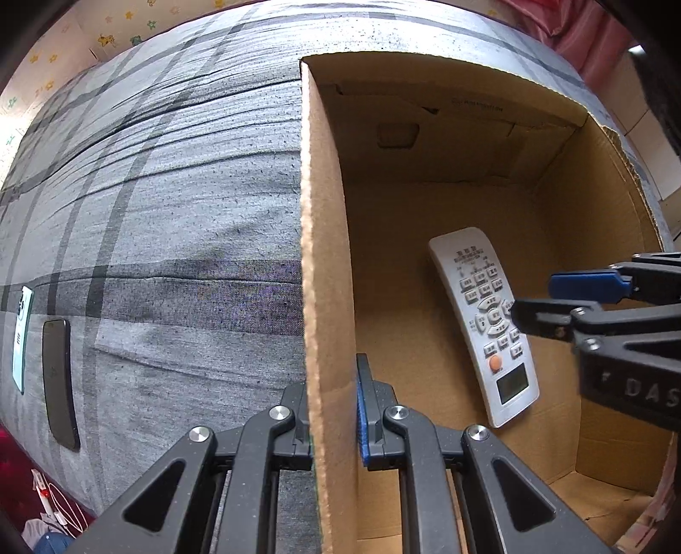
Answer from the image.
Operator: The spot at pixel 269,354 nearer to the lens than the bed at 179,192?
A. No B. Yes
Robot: B.
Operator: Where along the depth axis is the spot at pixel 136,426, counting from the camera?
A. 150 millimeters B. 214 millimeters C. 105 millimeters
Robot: A.
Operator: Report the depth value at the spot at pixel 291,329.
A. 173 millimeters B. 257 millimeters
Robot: A.
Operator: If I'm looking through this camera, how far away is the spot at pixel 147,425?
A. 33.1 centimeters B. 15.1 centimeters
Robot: B.
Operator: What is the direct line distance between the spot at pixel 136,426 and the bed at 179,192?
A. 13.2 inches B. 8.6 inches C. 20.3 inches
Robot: B.
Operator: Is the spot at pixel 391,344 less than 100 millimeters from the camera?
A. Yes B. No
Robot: B.
